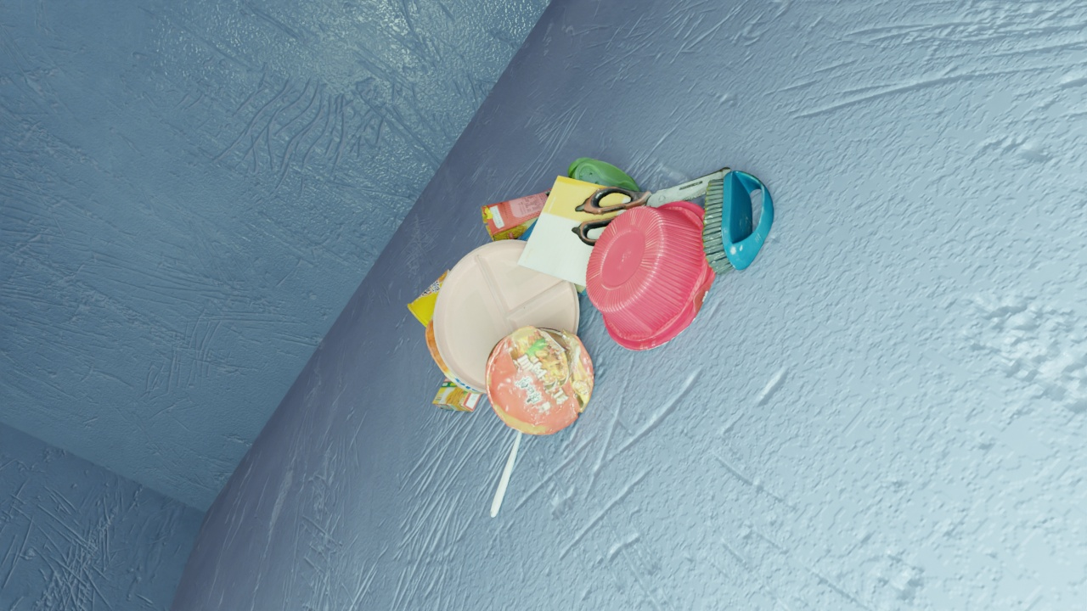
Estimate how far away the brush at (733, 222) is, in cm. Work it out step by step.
Opposite edges: (738, 170), (738, 270)
Real size parallel to the image plane ≈ 10.9 cm
Size in pixels = 270 - 170 = 100 px
Focal length ≈ 780 px
Distance = focal length * real size / size in pixels = 780 * 10.9 / 100 = 85.0 cm
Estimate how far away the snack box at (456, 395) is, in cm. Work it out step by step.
Opposite edges: (437, 391), (475, 409)
Real size parallel to the image plane ≈ 7.4 cm
Size in pixels = sqrt((475 - 437)^2 + (409 - 391)^2) = 42 px
Distance = focal length * real size / size in pixels = 780 * 7.4 / 42 = 137.4 cm
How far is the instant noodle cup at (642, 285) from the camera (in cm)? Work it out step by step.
Opposite edges: (650, 206), (650, 349)
Real size parallel to the image plane ≈ 17.0 cm
Size in pixels = 349 - 206 = 143 px
Distance = focal length * real size / size in pixels = 780 * 17.0 / 143 = 92.7 cm
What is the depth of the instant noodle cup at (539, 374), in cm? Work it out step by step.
Opposite edges: (485, 380), (594, 380)
Real size parallel to the image plane ≈ 14.1 cm
Size in pixels = 594 - 485 = 109 px
Distance = focal length * real size / size in pixels = 780 * 14.1 / 109 = 100.9 cm
